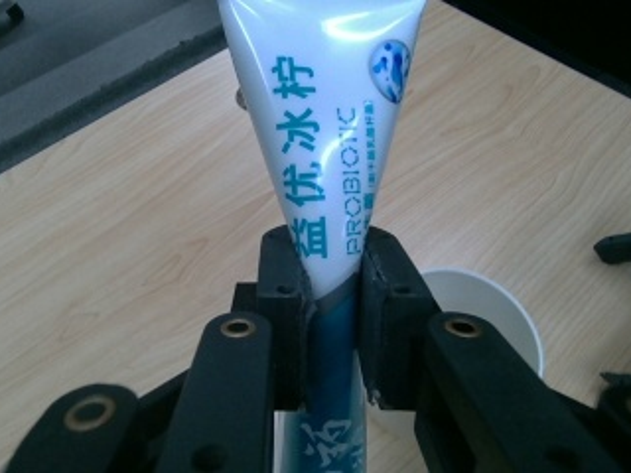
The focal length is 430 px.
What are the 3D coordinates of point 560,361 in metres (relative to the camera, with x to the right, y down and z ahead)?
(0.161, 0.082, 0.293)

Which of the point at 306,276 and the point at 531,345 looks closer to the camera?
the point at 306,276

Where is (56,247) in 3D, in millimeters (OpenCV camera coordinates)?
(-213, 9, 334)

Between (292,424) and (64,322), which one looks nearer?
(292,424)

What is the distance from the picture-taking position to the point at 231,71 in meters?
0.441

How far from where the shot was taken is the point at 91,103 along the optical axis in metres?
1.255

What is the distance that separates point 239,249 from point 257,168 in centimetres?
8.2

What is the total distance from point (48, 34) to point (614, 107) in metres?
1.685

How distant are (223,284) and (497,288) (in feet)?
0.622

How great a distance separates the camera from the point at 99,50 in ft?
4.506

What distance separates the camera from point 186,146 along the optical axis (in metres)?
0.389

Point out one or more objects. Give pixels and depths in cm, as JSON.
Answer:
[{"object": "white-and-teal toothpaste tube", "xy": [328, 127], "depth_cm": 8.0}]

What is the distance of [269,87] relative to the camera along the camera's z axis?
7.7 cm

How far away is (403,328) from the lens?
80mm

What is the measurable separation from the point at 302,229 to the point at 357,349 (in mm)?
31

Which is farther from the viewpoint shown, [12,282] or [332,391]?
[12,282]

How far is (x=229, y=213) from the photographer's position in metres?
0.351

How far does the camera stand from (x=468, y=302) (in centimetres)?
23.0
